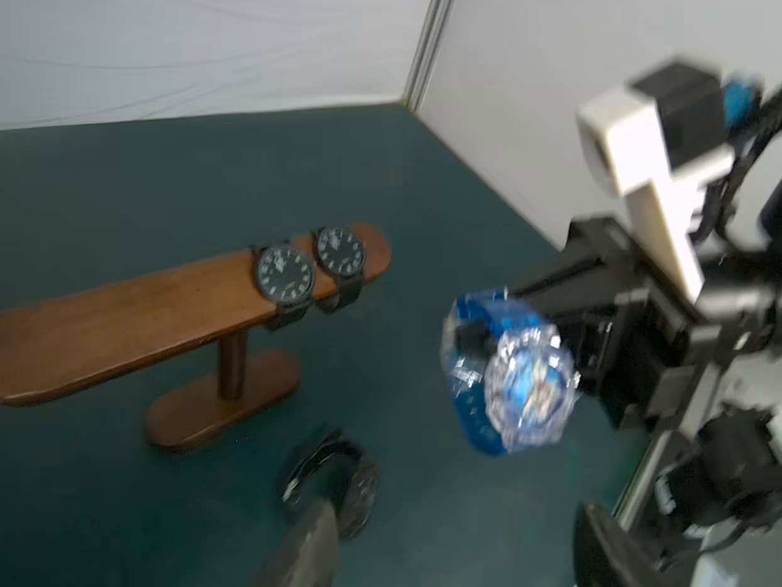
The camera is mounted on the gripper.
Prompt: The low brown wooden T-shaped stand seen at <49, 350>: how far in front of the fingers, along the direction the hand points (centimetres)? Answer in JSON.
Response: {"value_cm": 11.1}

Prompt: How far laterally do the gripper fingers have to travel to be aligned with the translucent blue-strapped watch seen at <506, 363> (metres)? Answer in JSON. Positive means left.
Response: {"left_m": -0.018}

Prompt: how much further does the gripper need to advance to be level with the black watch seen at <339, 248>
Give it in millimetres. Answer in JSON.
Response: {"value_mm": 234}

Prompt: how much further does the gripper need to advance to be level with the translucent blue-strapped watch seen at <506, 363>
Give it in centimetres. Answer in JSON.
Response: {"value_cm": 6.2}

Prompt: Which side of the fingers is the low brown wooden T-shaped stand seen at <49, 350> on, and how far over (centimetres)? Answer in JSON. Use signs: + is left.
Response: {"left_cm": 20.1}

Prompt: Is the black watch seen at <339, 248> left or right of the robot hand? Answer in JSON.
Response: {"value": "left"}

